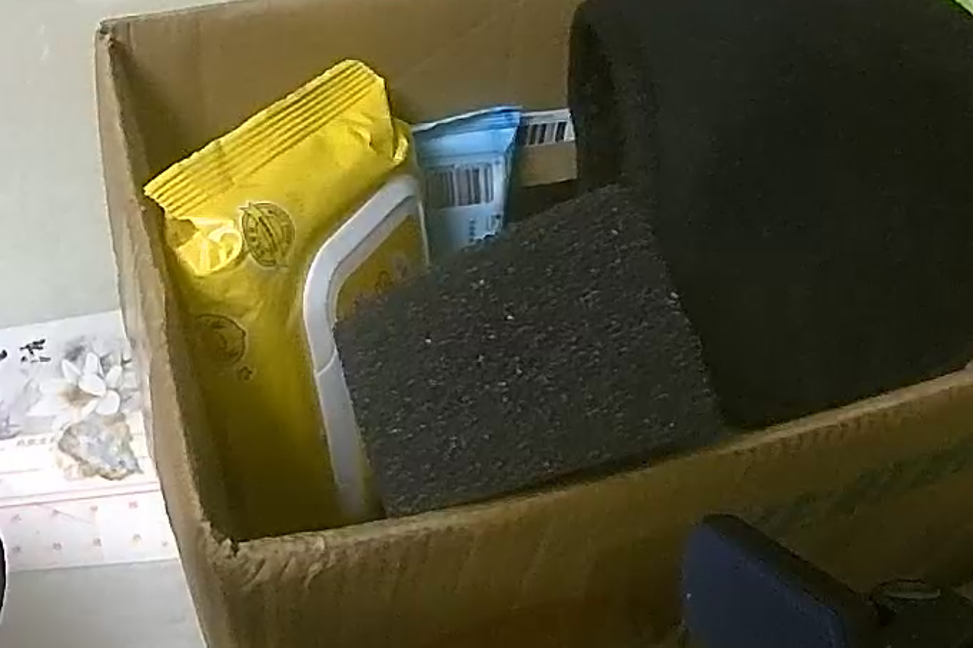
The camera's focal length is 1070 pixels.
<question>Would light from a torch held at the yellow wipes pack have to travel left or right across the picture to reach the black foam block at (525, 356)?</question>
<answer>right</answer>
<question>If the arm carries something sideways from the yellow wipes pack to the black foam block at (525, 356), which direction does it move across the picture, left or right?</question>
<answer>right</answer>
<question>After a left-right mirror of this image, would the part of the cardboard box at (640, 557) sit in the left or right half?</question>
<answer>left</answer>
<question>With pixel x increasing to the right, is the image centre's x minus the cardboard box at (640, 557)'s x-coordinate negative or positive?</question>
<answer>negative</answer>
